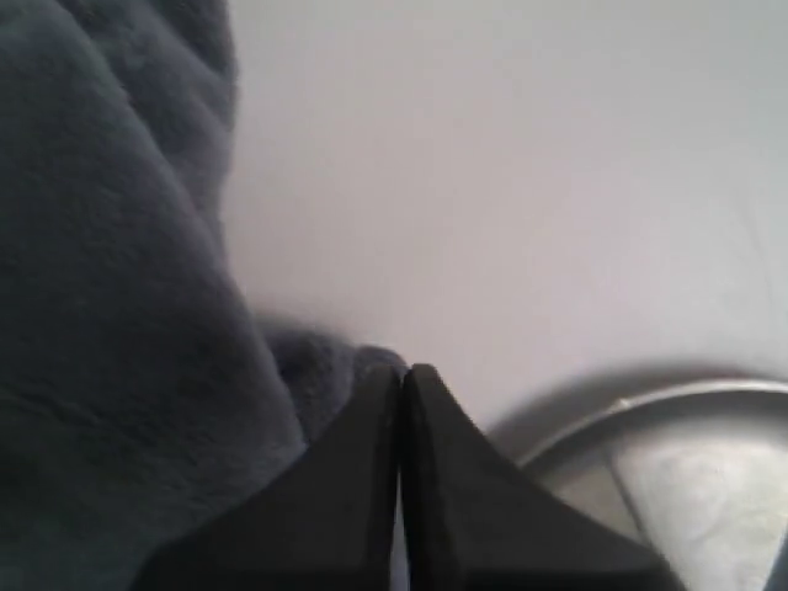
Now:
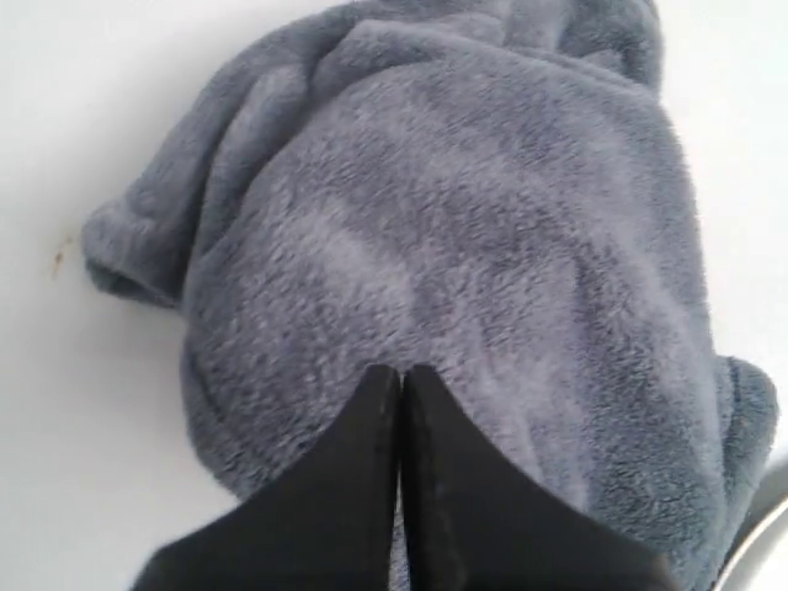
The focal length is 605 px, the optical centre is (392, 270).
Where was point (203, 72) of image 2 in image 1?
out of view
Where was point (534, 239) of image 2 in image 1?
out of view
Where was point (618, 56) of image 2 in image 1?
out of view
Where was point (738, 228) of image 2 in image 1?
[406, 139]
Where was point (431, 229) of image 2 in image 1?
out of view
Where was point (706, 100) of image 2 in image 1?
out of view
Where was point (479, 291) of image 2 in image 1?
out of view
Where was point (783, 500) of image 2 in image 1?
hidden
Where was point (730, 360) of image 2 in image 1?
[364, 354]
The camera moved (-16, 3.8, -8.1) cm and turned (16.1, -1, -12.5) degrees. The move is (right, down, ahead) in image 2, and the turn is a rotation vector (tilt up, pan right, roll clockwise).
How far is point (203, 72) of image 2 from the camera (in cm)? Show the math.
Same point in image 1: out of view, so can't triangulate
Depth ≈ 31.3 cm
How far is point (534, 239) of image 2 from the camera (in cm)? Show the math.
Same point in image 1: out of view, so can't triangulate
Depth ≈ 19.2 cm
